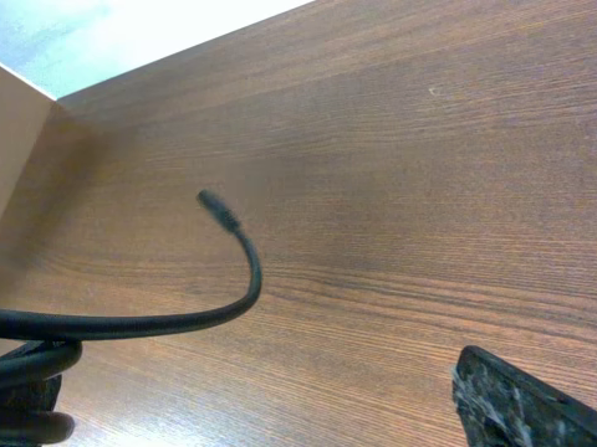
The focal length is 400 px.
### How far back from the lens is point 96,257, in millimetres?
585 mm

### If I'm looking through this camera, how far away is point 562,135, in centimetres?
32.9 cm

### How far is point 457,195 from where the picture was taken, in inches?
13.9 in

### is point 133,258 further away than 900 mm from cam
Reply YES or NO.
NO

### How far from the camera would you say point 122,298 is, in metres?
0.518 m

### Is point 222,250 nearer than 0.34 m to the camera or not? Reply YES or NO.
NO

